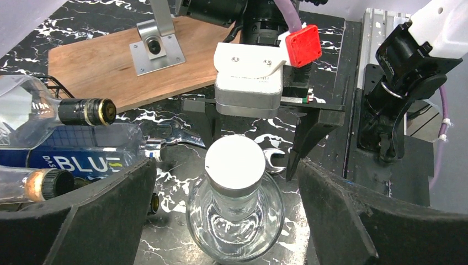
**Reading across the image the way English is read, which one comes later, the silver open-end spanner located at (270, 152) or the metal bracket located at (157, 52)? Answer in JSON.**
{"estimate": "the silver open-end spanner"}

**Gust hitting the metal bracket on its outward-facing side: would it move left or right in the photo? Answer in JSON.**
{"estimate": "right"}

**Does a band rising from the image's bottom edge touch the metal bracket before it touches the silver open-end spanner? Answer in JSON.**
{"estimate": "no"}

